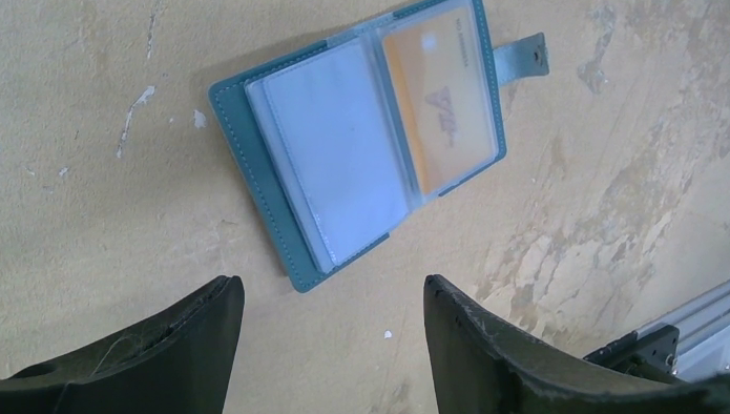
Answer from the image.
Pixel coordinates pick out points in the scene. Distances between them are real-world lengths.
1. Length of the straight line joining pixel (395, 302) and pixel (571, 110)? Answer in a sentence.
Taking depth into account, pixel (395, 302) and pixel (571, 110) are 18.2 cm apart.
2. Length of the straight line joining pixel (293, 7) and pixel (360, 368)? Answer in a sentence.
Taking depth into account, pixel (293, 7) and pixel (360, 368) are 19.7 cm apart.
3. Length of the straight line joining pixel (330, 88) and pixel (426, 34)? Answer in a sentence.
Taking depth into account, pixel (330, 88) and pixel (426, 34) are 6.2 cm apart.
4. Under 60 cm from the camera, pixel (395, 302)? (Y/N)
Y
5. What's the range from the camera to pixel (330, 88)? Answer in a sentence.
Pixel (330, 88) is at a depth of 19.8 cm.
